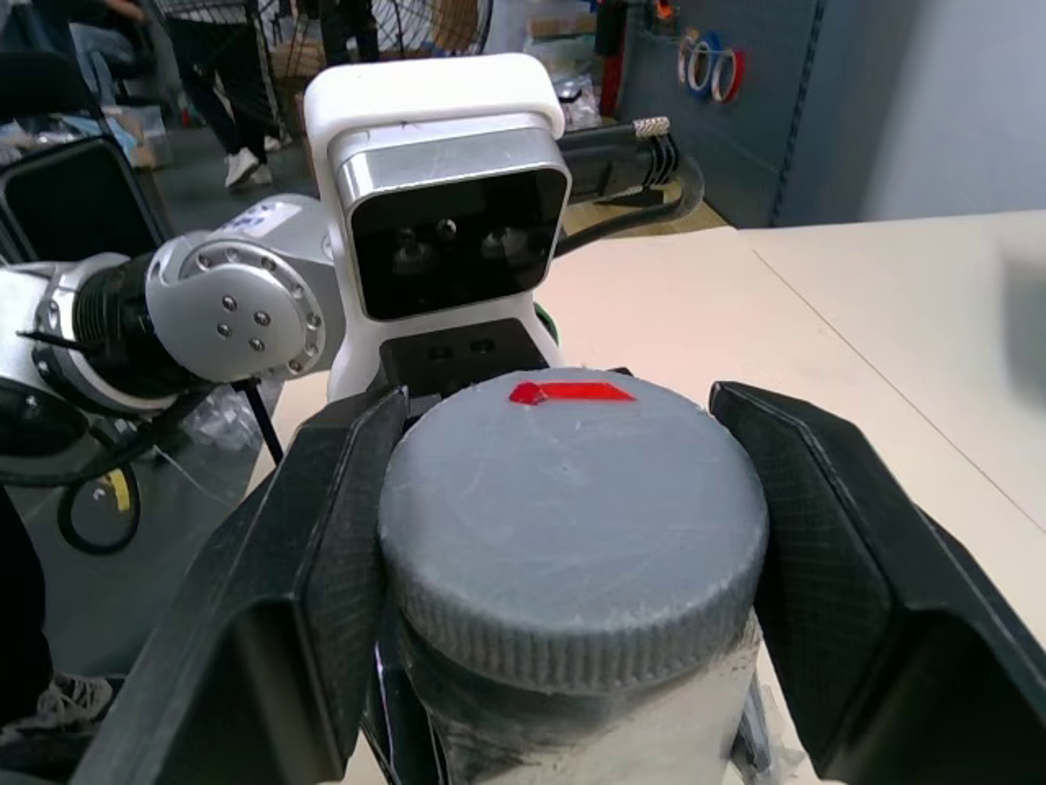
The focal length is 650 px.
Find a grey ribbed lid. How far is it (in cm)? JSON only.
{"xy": [576, 547], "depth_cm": 7.0}
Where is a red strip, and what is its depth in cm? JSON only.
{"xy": [528, 393], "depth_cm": 9.4}
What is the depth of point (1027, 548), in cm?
29.9
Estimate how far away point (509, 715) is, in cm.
7.2
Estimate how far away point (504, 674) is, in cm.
6.6
